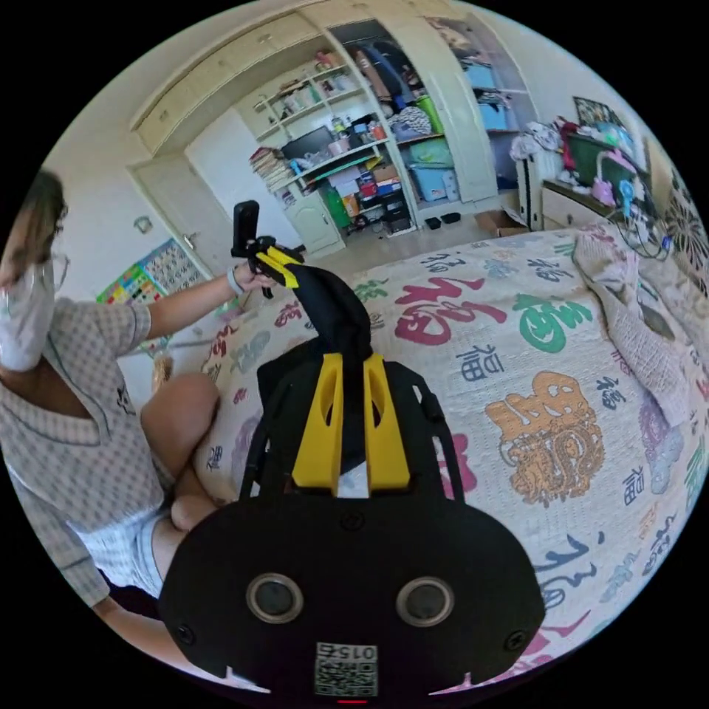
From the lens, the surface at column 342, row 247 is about 2.3 m away.
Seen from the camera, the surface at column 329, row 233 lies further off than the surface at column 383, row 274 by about 1.5 m.
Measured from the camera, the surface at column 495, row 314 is 0.4 m away.
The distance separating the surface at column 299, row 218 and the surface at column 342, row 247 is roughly 0.6 m.
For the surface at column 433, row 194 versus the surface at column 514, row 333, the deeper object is the surface at column 433, row 194.
